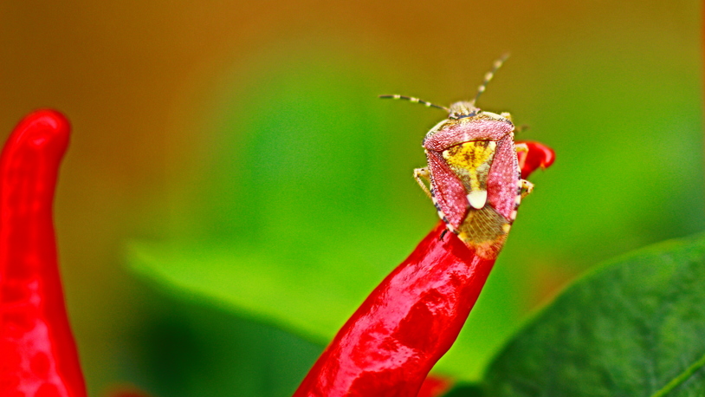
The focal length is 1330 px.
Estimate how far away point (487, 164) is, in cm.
9.5
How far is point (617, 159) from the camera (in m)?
0.140
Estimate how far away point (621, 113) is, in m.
0.151
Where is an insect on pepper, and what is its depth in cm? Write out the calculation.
Position in the image: (474, 171)
Edges: (461, 101), (488, 257)
Size in the image = sqrt((488 - 461)^2 + (257 - 101)^2) = 158 px
True size: about 1.1 cm
Depth = focal length * true size / size in the image = 1330 * 1.1 / 158 = 9.3 cm
